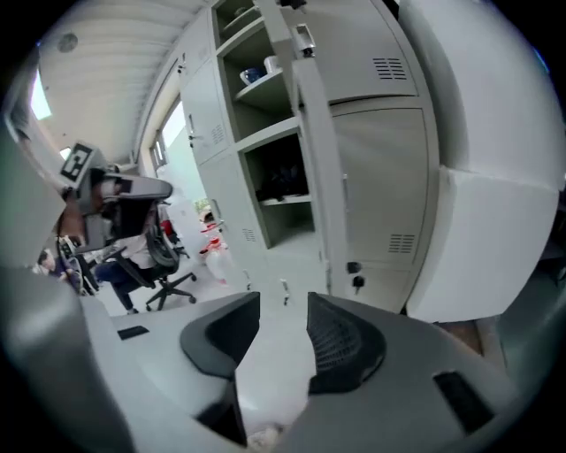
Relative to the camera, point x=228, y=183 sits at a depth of 52 cm.
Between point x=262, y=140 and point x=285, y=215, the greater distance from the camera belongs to point x=285, y=215.
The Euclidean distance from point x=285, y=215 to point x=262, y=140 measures 42 cm.
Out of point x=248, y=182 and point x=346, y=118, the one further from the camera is point x=248, y=182.
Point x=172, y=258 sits 92 cm from the camera.
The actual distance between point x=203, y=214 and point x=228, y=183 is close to 144 cm.
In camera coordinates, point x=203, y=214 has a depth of 167 cm.
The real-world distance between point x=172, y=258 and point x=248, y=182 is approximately 100 cm.
